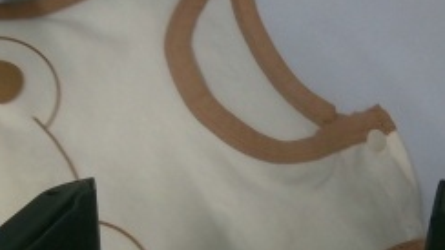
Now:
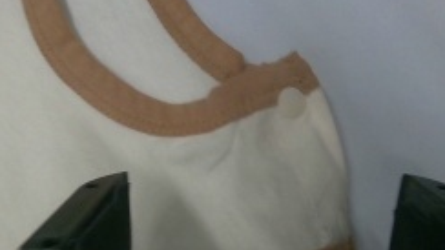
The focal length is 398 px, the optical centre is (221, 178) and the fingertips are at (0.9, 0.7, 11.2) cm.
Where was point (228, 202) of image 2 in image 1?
[331, 211]
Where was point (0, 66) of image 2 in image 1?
[155, 112]
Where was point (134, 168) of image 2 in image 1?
[258, 186]
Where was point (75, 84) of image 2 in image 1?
[211, 126]
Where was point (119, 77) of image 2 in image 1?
[243, 122]
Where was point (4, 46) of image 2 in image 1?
[157, 98]
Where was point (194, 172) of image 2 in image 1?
[304, 189]
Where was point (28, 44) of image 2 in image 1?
[174, 97]
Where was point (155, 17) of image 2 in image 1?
[267, 79]
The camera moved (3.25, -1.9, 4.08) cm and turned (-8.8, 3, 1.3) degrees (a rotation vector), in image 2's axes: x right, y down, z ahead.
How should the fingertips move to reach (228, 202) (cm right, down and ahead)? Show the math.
In image 1: (331, 211)
Lens distortion: small
Corrected for the turn = (331, 211) rotated by (8.8, -3, -1.3) degrees = (309, 147)
Parallax in x = 309 - 228 = 81 px
Pixels from centre = 309 - 221 = 88 px
Depth = (focal length * move right - pixels from centre * move ahead) / parallax = (398 * 3.25 - 88 * 4.08) / 81 = (1293.5 - 359.04) / 81 = 934.46 / 81 = 11.5 cm
Right of the camera = (x - centre x) * depth / focal length = (228 - 221) * 11.5 / 398 = 0.2 cm
Down from the camera = (y - centre y) * depth / focal length = (202 - 178) * 11.5 / 398 = 0.7 cm
From the fingertips = (right, down, depth) - fingertips = (0.2, 0.7, 11.5) - (0.9, 0.7, 11.2) = (-0.7, 0.0, 0.3) cm
Would closing now pinch that exact spot? yes
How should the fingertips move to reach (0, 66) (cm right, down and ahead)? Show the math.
In image 1: (155, 112)
Lens distortion: small
Corrected for the turn = (155, 112) rotated by (8.8, -3, -1.3) degrees = (128, 48)
Parallax in x = 128 - 0 = 128 px
Pixels from centre = 128 - 221 = -93 px
Depth = (focal length * move right - pixels from centre * move ahead) / parallax = (398 * 3.25 - (-93) * 4.08) / 128 = (1293.5 - (-379.44)) / 128 = 1672.94 / 128 = 13.1 cm
Right of the camera = (x - centre x) * depth / focal length = (0 - 221) * 13.1 / 398 = -7.3 cm
Down from the camera = (y - centre y) * depth / focal length = (66 - 178) * 13.1 / 398 = -3.7 cm
From the fingertips = (right, down, depth) - fingertips = (-7.3, -3.7, 13.1) - (0.9, 0.7, 11.2) = (-8.2, -4.4, 1.9) cm
Would closing now pinch that exact spot? no
